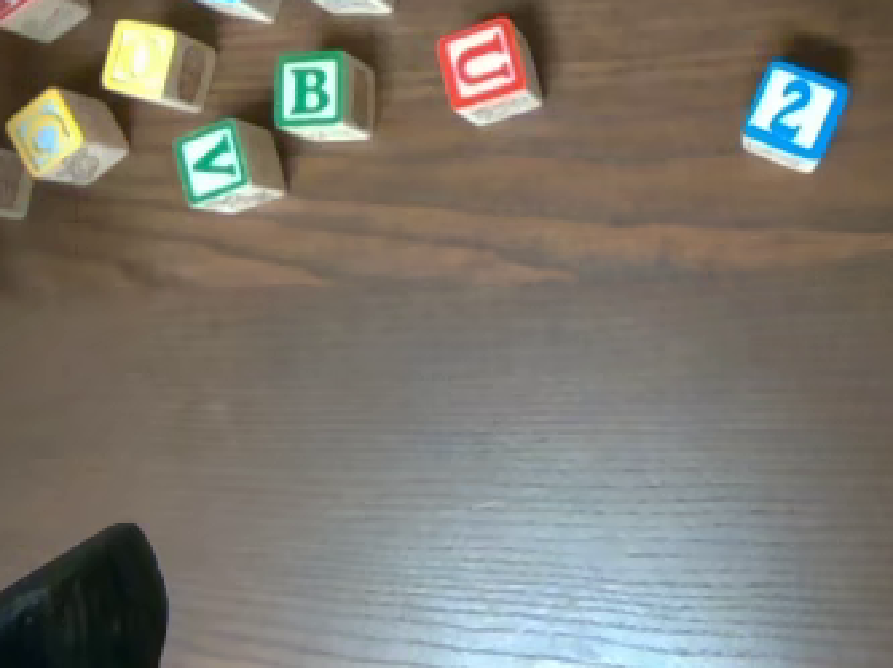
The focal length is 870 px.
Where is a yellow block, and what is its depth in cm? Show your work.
Pixel: (140, 49)
Opposite edges: (131, 96), (147, 25)
Size in the image = √((147 − 131)² + (96 − 25)²) = 73 px
Physical size ≈ 3.0 cm
Depth = focal length × physical size ÷ size in the image = 870 × 3.0 ÷ 73 = 35.8 cm
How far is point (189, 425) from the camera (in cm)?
38.2
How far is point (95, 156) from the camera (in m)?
0.380
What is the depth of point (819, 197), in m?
0.335
